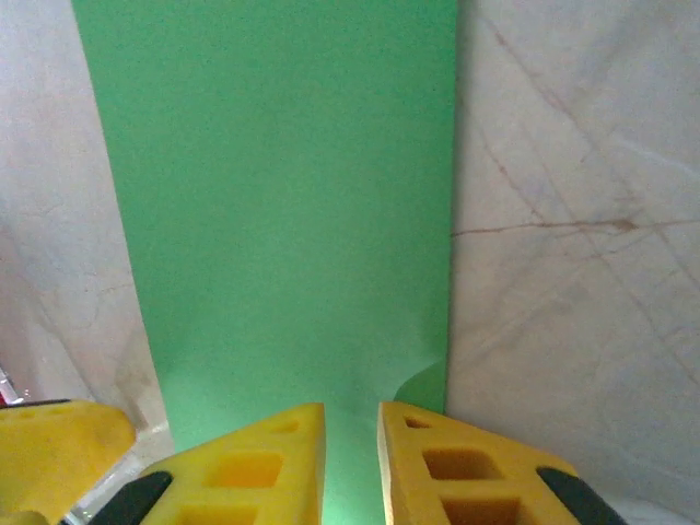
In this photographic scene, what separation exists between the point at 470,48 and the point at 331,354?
0.065 m

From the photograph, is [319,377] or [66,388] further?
[66,388]

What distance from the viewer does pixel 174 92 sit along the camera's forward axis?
0.093 meters

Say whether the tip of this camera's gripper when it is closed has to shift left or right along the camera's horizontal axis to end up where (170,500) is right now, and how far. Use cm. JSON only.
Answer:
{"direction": "left", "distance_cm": 2.5}

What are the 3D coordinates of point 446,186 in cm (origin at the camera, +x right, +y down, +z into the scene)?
(1.6, -1.2, 6.7)

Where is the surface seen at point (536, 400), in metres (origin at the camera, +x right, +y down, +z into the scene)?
(0.032, 0.023, 0.071)

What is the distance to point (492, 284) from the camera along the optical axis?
0.068 metres

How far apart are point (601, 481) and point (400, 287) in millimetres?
45

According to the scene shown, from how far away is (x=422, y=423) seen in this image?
7.9cm

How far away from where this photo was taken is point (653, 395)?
0.060m

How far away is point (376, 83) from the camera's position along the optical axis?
0.067 m

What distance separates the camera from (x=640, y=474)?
0.065 meters

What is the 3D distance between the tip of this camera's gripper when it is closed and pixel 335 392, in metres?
0.009

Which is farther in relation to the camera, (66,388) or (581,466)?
(66,388)

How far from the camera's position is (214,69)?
0.085 meters

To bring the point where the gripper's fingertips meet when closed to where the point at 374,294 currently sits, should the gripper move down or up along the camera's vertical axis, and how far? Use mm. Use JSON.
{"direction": "up", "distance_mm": 29}

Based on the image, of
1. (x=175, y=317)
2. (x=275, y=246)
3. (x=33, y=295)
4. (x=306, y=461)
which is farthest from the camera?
(x=33, y=295)

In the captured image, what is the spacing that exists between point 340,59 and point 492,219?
3.5 cm

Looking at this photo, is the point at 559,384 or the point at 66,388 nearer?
the point at 559,384

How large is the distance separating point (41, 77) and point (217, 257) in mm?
81

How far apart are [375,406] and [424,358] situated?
20 mm

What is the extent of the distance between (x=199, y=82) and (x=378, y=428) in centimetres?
8.2

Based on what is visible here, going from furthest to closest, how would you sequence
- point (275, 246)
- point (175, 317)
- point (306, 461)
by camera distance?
point (175, 317)
point (275, 246)
point (306, 461)

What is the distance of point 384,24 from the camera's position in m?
0.063

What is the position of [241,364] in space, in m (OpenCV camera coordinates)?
(-0.028, 0.027, 0.117)

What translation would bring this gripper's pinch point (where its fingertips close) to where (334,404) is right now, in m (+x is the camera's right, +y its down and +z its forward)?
(-0.004, -0.002, 0.008)

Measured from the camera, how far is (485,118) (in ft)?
0.197
